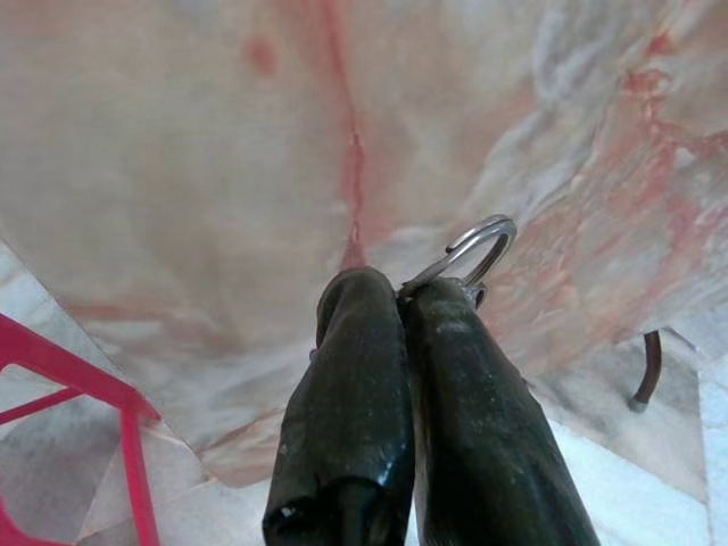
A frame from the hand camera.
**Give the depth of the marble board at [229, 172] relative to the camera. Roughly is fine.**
That's 18 cm.

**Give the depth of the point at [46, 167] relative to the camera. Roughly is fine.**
That's 15 cm.

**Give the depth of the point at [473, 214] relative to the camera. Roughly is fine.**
That's 27 cm.

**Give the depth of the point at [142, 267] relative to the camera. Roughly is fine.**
That's 20 cm.

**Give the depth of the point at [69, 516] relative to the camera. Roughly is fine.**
That's 69 cm.

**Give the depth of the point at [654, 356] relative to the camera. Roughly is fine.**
That's 82 cm.

